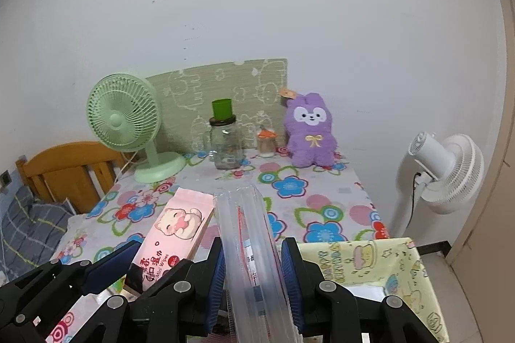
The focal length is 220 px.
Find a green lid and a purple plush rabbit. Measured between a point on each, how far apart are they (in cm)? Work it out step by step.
Green lid: at (222, 110), depth ≈ 53.8 cm
Purple plush rabbit: at (311, 131), depth ≈ 56.2 cm
Offset across the image ≈ 23.7 cm
Depth offset = 56.2 - 53.8 = 2.4 cm
Straight-line distance = √(offset across the image² + depth offset²) = √(23.7² + 2.4²) = 23.8 cm
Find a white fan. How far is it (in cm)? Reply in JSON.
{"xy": [443, 167], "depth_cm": 51.0}
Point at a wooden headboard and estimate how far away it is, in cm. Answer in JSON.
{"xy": [63, 171], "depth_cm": 77.3}
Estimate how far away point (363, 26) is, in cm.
48.3
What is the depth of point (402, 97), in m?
0.59
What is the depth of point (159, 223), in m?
0.15
